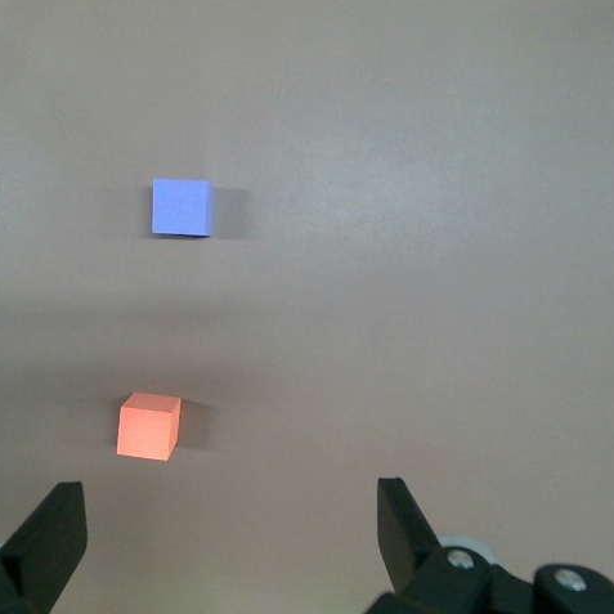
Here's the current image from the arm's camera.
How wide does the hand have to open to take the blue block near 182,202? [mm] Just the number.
63

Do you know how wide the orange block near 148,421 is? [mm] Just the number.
66

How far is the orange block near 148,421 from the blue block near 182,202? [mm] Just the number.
256

